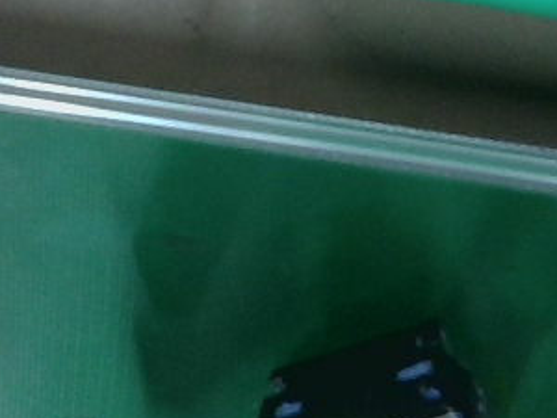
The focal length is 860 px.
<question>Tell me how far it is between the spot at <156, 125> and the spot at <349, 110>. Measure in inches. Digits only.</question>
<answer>3.1</answer>
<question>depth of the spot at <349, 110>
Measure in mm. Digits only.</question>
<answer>210</answer>
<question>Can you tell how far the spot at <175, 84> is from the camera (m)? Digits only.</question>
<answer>0.211</answer>
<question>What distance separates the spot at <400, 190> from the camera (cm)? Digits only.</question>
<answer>14.5</answer>
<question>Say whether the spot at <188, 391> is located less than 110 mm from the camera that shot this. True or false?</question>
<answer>false</answer>
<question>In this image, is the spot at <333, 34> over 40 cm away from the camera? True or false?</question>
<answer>false</answer>
